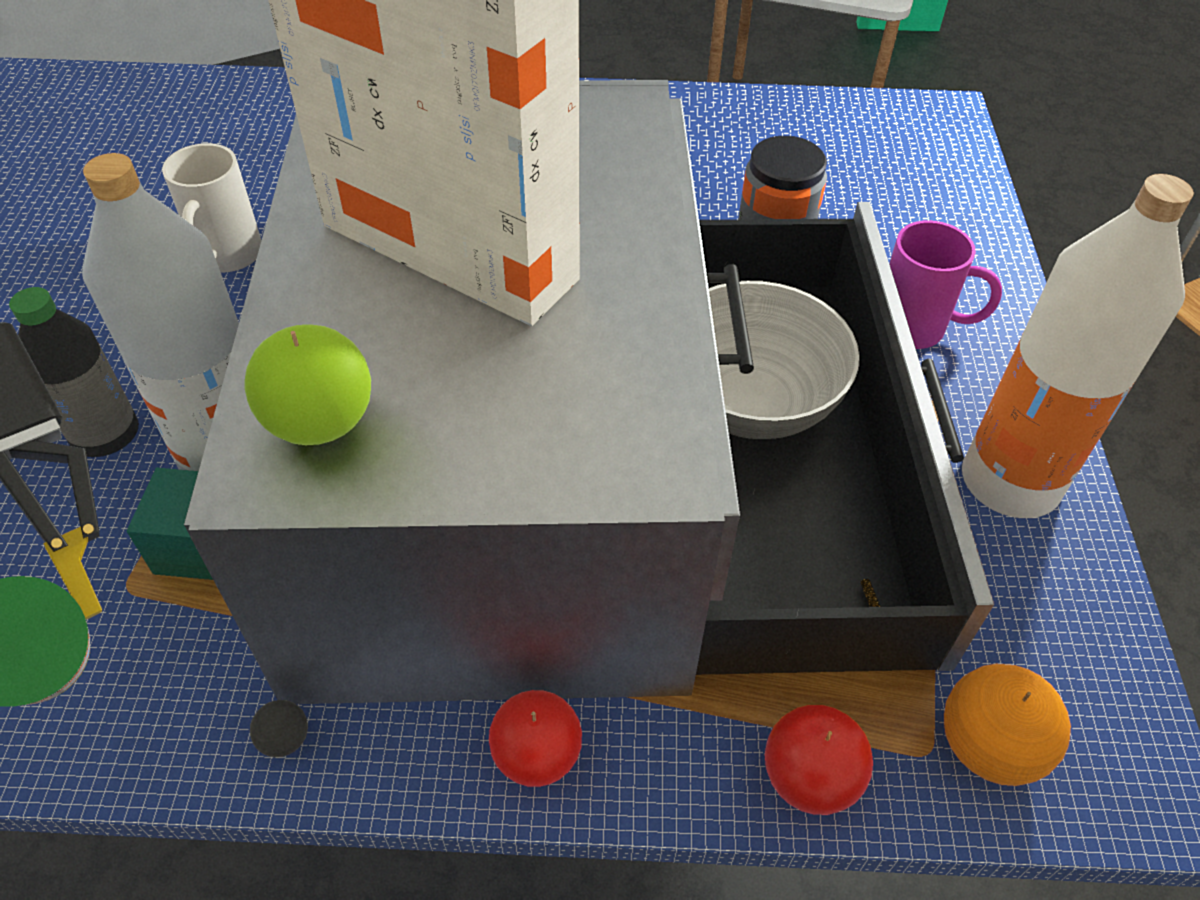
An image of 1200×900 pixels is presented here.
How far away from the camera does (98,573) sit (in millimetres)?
834

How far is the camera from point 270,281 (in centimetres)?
71.8

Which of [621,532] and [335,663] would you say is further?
[335,663]

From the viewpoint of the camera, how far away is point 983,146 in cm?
122.1

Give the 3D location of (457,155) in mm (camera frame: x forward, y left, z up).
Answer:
(618, 86, 178)

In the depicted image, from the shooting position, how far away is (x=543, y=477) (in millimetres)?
613

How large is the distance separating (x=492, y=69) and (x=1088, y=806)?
0.635m

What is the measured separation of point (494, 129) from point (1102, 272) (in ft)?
1.389

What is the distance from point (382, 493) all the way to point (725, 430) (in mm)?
216

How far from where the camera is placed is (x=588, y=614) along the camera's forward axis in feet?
2.211

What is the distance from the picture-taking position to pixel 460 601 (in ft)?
2.153

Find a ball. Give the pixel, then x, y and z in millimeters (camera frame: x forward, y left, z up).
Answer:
(278, 728), at (714, 224, -194)

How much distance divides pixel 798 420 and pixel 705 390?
0.212 metres

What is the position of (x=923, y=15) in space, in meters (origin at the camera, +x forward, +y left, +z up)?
(2.977, -0.940, 1.263)

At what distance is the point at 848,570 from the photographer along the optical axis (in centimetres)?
83.3

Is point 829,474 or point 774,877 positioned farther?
point 774,877

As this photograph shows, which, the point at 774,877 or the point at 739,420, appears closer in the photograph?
the point at 739,420

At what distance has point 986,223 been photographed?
1.131 metres
